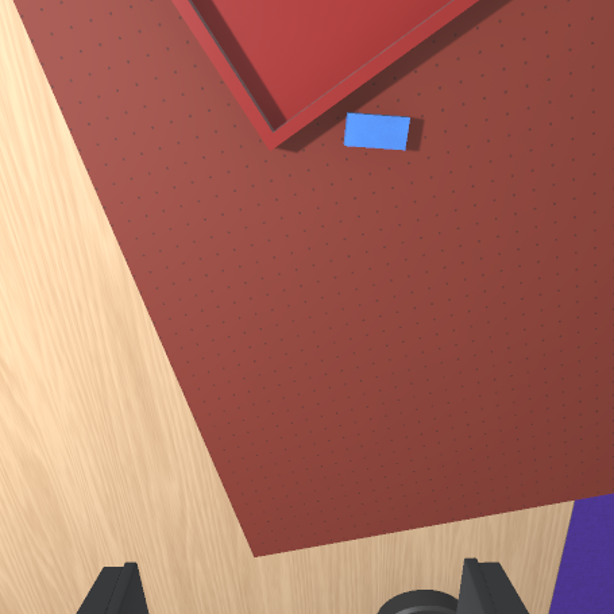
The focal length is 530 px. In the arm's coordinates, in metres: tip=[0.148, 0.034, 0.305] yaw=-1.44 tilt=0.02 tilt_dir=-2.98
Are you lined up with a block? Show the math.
Block: at (375, 131)
Where the gripper would land: (302, 214)
Offset right in the image ≈ 0.044 m
Offset up in the image ≈ 0.050 m
Image right, in the arm's axes = (cos(yaw), sin(yaw)) = (cos(-1.44), sin(-1.44)) = (0.130, -0.991)
Image up, in the arm's axes = (-sin(yaw), cos(yaw)) = (0.991, 0.130)
Move = offset right * image right + offset up * image up = 0.044 * (0.130, -0.991) + 0.050 * (0.991, 0.130) = (0.055, -0.037) m
Goal = tip + move = (0.148, 0.034) + (0.055, -0.037) = (0.203, -0.003) m
Length of the move = sqrt(0.055^2 + (-0.037)^2) = 0.066 m
Lined up (within 0.02 m)? 0.066 >= 0.02, so no
